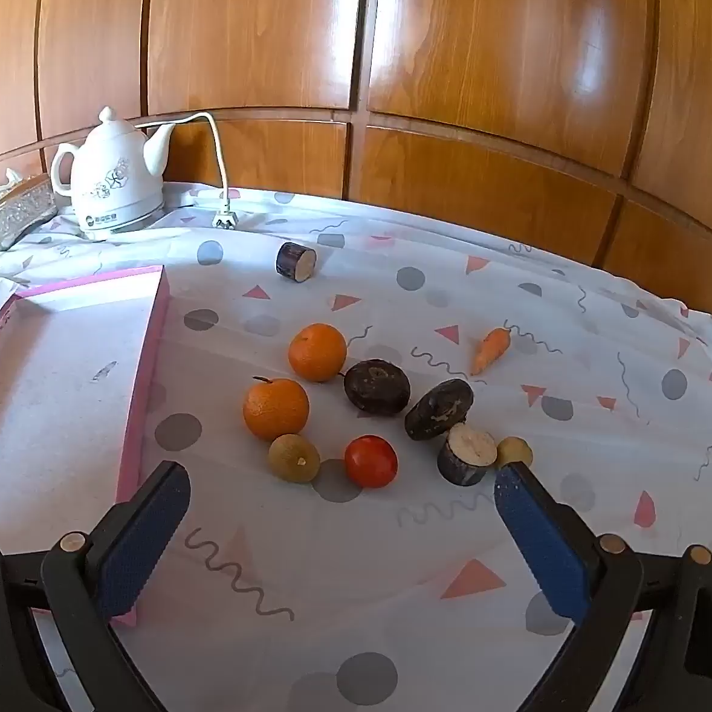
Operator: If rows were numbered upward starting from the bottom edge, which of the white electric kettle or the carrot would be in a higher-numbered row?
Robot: the white electric kettle
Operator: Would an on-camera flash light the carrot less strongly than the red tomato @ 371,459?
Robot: yes
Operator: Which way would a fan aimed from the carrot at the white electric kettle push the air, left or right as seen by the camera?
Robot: left
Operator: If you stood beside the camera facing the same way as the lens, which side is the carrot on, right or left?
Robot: right
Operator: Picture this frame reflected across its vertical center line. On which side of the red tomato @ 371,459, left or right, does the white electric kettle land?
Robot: right
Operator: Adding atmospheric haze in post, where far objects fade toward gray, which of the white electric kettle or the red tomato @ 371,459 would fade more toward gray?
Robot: the white electric kettle
